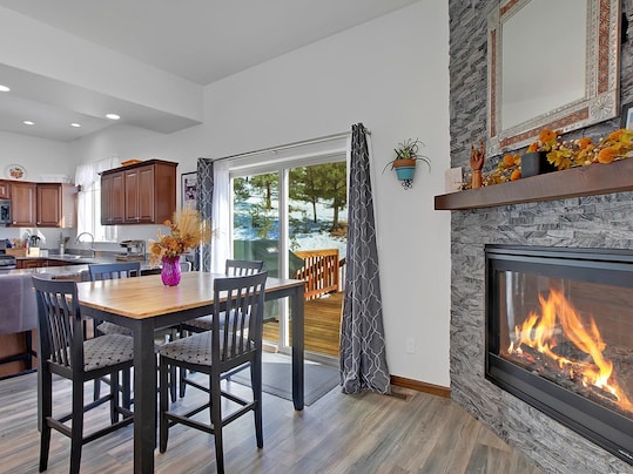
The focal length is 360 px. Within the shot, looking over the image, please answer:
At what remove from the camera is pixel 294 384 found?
2.62 metres

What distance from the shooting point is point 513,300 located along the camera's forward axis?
229 cm

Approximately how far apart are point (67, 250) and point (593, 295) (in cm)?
762

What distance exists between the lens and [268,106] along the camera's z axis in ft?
12.6

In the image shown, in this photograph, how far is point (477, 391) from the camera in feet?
8.23

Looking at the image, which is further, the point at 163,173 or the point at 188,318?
the point at 163,173

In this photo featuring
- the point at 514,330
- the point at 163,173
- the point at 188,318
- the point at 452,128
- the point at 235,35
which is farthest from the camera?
the point at 163,173

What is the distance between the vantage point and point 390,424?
8.02 feet

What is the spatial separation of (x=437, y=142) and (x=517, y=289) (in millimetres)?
1225

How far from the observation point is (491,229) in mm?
2379

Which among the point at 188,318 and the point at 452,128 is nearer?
the point at 188,318

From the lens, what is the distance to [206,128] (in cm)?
442

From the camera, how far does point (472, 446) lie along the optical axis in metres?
2.20

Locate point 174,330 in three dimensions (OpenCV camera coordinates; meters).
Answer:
(-1.31, 0.86, 3.33)

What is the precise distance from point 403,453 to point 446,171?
186 centimetres

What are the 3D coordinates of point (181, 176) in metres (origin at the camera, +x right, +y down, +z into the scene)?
(-1.75, -0.78, 4.68)

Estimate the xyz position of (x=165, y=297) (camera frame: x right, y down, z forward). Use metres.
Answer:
(-0.89, 0.36, 2.12)

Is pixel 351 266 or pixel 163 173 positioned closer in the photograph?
pixel 351 266

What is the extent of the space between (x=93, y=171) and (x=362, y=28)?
5098 millimetres

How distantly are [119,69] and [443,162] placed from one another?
3248mm

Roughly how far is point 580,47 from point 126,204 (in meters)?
4.97

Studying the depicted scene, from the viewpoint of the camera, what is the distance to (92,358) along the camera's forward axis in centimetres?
191

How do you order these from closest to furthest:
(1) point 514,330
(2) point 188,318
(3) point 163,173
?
1. (2) point 188,318
2. (1) point 514,330
3. (3) point 163,173
